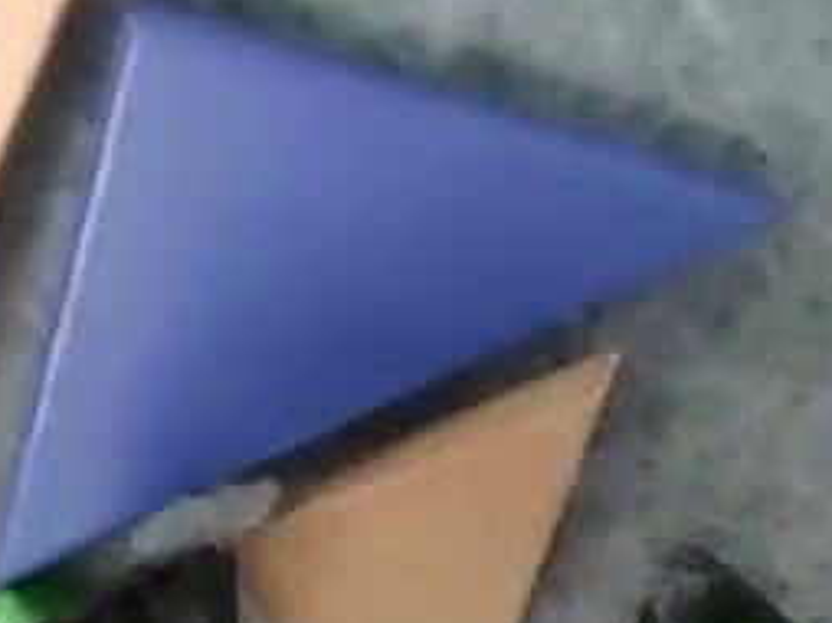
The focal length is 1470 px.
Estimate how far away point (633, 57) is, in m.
0.109
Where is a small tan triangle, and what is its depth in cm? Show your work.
Pixel: (420, 536)
Edge pixels: (283, 512), (529, 603)
Size in the image = sqrt((529 - 283)^2 + (603 - 512)^2) = 262 px
Real size: about 2.1 cm
Distance from the camera = focal length * real size / size in the image = 1470 * 2.1 / 262 = 11.8 cm
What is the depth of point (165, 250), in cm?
10.7
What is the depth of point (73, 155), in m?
0.111
